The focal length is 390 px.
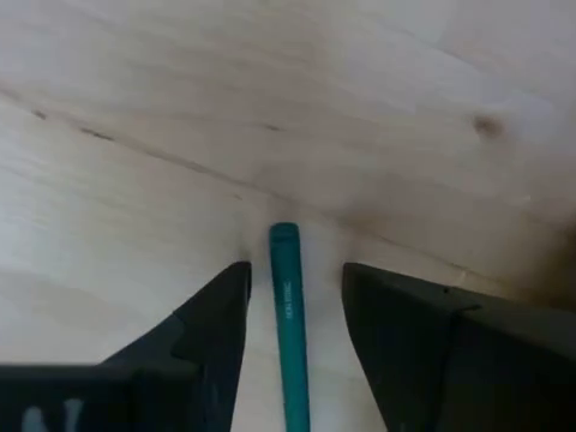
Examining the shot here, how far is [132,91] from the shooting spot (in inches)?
3.53

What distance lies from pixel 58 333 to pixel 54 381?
0.330 ft

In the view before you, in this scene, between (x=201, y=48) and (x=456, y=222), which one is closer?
(x=201, y=48)

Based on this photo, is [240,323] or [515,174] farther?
[515,174]

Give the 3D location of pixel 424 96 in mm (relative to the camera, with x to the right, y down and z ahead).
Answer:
(33, -29, 95)

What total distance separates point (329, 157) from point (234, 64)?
0.106 ft

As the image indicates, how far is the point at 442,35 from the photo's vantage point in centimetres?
9.0

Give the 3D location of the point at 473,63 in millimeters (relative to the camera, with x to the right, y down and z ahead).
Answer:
(43, -36, 93)

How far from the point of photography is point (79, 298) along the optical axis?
0.111m

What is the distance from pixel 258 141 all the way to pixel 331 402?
0.093 m

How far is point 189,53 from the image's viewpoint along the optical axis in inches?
3.44

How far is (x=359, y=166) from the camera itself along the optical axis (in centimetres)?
10.1

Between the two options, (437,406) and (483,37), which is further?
(483,37)

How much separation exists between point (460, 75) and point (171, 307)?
0.100 metres

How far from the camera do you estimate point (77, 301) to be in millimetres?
111

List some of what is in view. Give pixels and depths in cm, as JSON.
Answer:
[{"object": "green stick", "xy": [287, 324], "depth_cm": 11.0}]

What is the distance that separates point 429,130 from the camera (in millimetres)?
99

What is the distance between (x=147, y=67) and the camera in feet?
0.288
